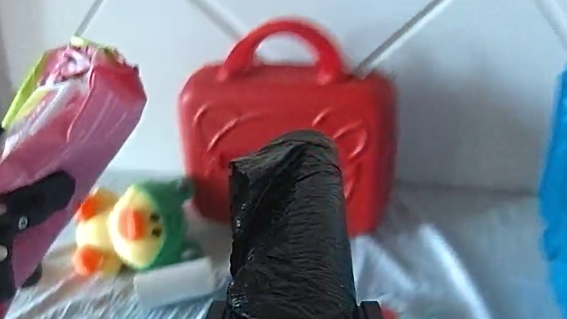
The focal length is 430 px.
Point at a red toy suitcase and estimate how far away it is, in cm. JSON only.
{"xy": [236, 104], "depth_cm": 53.6}
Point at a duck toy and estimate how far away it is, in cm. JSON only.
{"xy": [136, 229], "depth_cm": 52.7}
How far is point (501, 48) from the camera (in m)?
0.615
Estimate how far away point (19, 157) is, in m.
0.155
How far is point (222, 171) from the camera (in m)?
0.589
